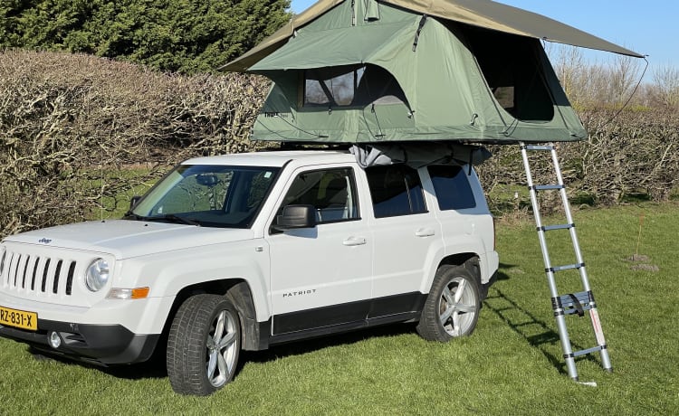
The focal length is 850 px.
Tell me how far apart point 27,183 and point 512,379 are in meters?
7.18

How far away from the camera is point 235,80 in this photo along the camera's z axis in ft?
50.8

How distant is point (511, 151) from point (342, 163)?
12161 mm

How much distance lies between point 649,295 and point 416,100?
5107mm

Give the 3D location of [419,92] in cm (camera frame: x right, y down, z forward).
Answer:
(76, -110, 809)

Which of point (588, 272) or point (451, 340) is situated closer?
point (451, 340)

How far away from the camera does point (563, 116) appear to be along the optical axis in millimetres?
9086

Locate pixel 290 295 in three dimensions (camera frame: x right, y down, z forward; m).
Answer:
(-0.41, 0.72, 7.05)

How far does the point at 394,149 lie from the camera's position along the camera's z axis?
814cm

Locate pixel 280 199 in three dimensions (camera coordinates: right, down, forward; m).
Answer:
(-0.50, -0.07, 7.16)

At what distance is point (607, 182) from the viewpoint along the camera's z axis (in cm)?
2216

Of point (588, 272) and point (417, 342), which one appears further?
point (588, 272)

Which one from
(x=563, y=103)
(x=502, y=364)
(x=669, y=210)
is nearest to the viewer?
(x=502, y=364)

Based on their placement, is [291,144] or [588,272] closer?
[291,144]

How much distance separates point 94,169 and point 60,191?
0.95 m

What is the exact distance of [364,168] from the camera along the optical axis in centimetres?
796

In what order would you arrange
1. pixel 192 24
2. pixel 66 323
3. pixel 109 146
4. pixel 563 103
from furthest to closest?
pixel 192 24
pixel 109 146
pixel 563 103
pixel 66 323

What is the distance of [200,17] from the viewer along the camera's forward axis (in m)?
34.1

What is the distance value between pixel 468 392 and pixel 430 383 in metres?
0.34

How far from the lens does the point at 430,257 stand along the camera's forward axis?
821 cm

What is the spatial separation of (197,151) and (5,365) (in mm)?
7514

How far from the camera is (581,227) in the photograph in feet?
62.2

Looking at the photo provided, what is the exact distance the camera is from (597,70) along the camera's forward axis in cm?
4069
